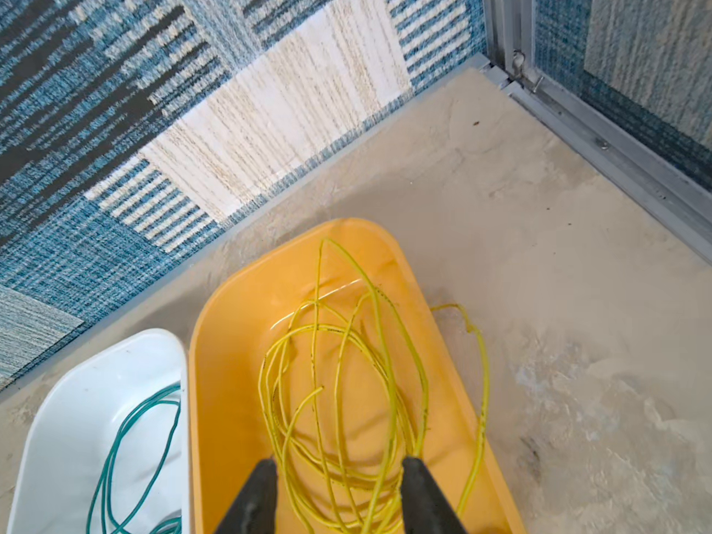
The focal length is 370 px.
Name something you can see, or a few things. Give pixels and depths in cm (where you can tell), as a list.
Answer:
- yellow tub (217,406): 25.1 cm
- yellow cable (345,400)

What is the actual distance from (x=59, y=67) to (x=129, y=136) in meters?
0.065

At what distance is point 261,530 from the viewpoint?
74 millimetres

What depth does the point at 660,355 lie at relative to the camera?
0.216m

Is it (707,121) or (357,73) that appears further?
(357,73)

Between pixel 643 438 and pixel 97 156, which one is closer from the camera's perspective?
pixel 643 438

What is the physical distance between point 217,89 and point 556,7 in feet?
0.984

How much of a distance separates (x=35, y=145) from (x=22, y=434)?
30.0cm

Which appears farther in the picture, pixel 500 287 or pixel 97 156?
pixel 97 156

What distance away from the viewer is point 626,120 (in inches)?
12.71

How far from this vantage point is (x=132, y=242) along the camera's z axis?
39.8 cm

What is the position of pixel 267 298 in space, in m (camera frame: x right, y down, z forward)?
(-0.072, 0.024, 0.293)

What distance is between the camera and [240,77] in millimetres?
327

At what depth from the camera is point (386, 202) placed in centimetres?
33.3

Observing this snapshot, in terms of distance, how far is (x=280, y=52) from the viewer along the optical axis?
1.067ft

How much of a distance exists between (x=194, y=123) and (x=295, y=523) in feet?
1.048

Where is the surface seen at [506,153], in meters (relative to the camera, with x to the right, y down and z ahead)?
(0.122, -0.086, 0.309)

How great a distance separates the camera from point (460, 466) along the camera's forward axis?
221 millimetres
